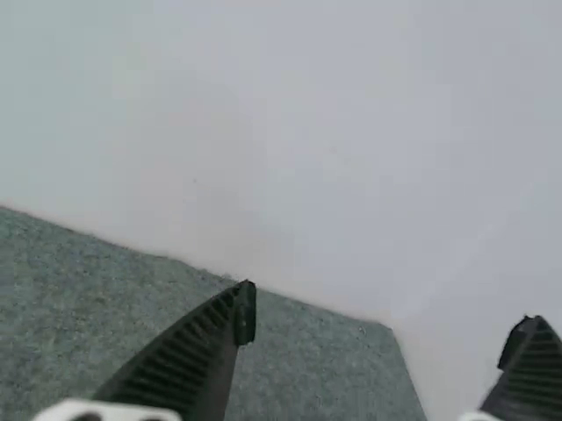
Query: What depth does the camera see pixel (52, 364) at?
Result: 365 mm
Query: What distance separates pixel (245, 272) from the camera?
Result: 613 mm
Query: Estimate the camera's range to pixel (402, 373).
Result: 611 mm
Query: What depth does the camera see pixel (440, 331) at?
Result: 645 mm
